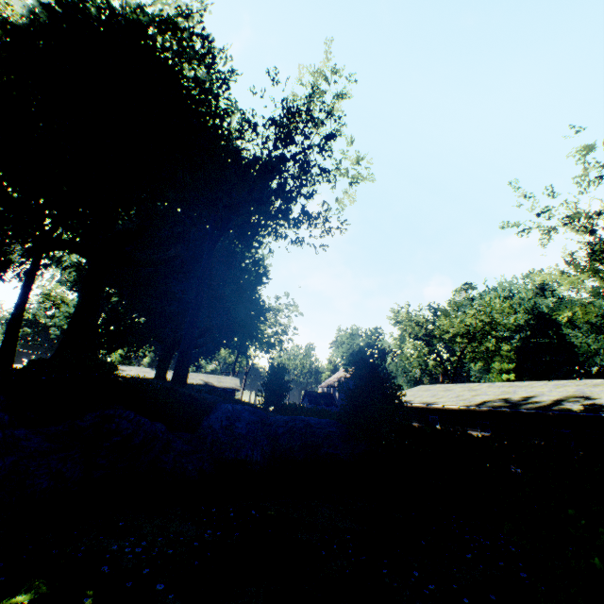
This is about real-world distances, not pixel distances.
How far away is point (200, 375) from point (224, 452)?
42.7 meters

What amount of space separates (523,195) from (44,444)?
117ft

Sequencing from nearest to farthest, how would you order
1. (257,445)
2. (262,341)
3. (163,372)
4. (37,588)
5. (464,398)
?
(37,588) → (257,445) → (464,398) → (163,372) → (262,341)

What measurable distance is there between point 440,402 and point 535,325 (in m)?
51.8

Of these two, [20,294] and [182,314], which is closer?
[20,294]

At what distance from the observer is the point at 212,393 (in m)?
15.7

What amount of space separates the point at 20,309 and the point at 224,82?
20470 millimetres

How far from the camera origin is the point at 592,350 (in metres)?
54.2

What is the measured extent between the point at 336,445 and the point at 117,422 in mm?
8341

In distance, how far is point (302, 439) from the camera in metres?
12.6

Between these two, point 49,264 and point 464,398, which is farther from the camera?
point 49,264

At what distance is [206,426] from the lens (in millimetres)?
12445

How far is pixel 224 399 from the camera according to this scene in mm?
14438

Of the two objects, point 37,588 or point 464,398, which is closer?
point 37,588

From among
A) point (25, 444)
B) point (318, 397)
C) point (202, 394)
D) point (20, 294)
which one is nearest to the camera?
point (25, 444)

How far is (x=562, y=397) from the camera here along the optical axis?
17.4m

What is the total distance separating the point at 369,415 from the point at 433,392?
64.9ft

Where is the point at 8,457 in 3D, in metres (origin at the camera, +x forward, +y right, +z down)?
(7.93, -7.69, 4.07)

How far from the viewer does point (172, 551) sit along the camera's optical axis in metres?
5.70

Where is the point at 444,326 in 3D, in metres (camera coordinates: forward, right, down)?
(43.84, 20.76, 3.49)

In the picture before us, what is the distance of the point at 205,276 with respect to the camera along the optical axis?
1753 cm

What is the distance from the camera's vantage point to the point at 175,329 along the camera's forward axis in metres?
37.6

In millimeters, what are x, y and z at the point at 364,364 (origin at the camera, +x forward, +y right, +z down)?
(13266, 2757, 2757)
